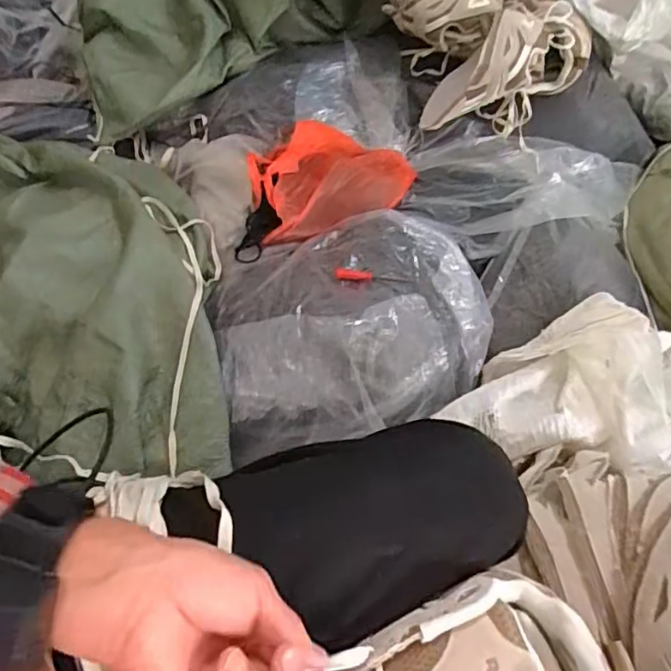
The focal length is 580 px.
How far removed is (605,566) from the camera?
447 millimetres

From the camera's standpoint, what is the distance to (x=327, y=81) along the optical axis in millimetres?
1003

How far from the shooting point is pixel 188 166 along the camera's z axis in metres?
0.886

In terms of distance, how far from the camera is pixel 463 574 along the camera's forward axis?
1.285 feet

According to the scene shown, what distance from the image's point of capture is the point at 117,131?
3.267ft

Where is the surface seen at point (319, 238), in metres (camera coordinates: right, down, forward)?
(-0.025, -0.149, 0.851)

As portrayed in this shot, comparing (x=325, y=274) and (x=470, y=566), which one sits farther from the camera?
(x=325, y=274)

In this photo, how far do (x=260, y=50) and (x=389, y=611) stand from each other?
0.997 meters

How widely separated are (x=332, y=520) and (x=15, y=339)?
0.539 m

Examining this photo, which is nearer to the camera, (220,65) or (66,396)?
(66,396)

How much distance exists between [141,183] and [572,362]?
2.259 ft

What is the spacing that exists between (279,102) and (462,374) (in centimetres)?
55.4

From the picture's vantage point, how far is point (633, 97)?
1102 millimetres

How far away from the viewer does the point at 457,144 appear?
957 millimetres

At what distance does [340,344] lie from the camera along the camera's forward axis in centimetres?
70.7

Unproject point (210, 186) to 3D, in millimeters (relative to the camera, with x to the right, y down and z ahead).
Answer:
(-199, -239, 882)

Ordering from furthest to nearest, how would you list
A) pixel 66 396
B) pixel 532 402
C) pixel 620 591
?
pixel 532 402, pixel 66 396, pixel 620 591

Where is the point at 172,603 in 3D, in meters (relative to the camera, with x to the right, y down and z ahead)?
(-0.073, 0.117, 0.276)

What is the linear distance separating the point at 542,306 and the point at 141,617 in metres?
0.683

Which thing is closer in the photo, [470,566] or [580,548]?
[470,566]

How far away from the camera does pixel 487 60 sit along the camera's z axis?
78.4 centimetres

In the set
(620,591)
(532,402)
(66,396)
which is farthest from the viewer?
(532,402)

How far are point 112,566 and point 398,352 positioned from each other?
493mm
